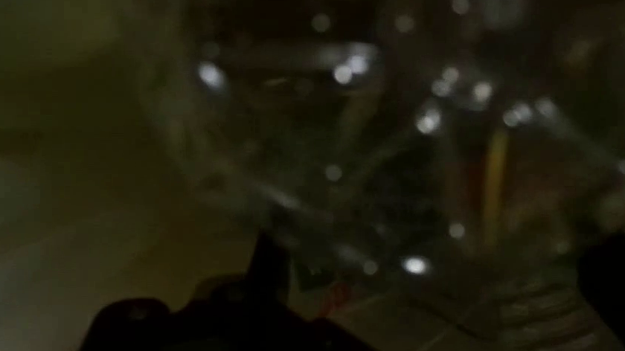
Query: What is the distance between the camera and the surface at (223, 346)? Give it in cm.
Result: That's 11.1 cm.
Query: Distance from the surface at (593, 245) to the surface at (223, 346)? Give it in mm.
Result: Just about 105 mm.
